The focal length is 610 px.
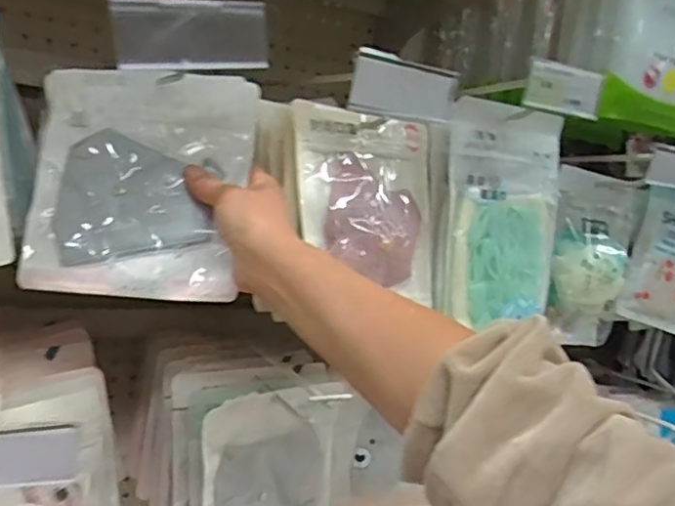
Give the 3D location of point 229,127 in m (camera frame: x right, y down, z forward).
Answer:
(-0.092, -0.107, 0.522)

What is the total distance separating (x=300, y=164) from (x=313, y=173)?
0.015m

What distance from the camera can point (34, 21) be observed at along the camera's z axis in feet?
2.399

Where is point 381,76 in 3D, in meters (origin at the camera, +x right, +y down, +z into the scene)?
(0.034, -0.134, 0.463)

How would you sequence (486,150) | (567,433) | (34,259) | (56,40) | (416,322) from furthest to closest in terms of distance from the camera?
(56,40), (486,150), (34,259), (416,322), (567,433)

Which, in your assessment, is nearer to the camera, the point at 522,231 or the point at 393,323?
the point at 393,323

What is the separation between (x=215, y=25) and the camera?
1.349 ft

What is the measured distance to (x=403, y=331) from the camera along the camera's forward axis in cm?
36.3

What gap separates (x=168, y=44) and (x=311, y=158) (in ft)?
0.470

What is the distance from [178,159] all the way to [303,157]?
10.3 centimetres

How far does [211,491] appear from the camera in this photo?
0.562 meters

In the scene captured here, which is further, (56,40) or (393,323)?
(56,40)

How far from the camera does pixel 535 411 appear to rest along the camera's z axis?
0.288 m

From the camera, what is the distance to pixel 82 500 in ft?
1.734

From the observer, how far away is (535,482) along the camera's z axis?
27.2cm

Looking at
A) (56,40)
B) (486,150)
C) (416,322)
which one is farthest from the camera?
(56,40)

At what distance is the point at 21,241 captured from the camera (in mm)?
480

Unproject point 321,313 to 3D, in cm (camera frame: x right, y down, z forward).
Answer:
(-1.0, 3.9, 39.2)

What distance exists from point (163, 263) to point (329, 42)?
1.645 feet

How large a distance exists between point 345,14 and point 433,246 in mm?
435

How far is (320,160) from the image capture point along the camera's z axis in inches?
20.06

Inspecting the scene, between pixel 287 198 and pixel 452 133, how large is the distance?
0.606 ft

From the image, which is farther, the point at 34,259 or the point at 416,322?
the point at 34,259
